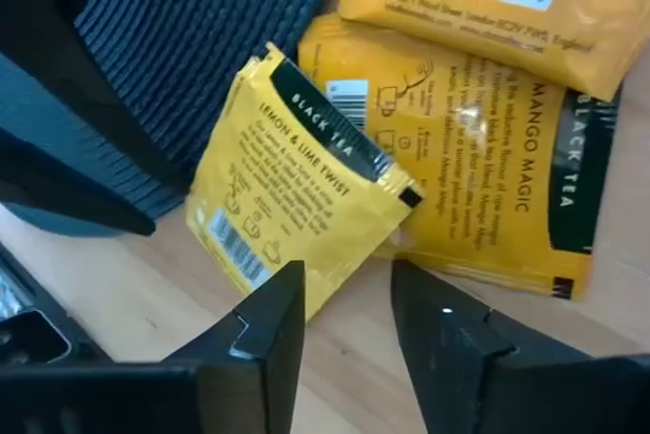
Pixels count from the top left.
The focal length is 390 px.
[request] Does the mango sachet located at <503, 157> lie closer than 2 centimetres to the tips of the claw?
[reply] Nope.
